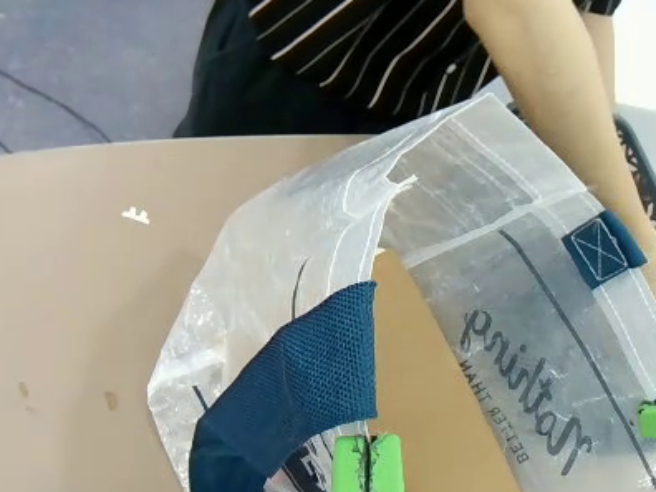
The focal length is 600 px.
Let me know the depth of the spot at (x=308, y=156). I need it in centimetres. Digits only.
54.3

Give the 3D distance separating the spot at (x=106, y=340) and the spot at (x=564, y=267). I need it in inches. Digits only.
11.6

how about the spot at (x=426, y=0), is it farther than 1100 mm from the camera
no

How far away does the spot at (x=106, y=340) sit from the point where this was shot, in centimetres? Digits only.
38.8

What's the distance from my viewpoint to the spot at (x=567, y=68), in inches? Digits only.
16.7

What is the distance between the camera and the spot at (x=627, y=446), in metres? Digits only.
0.284

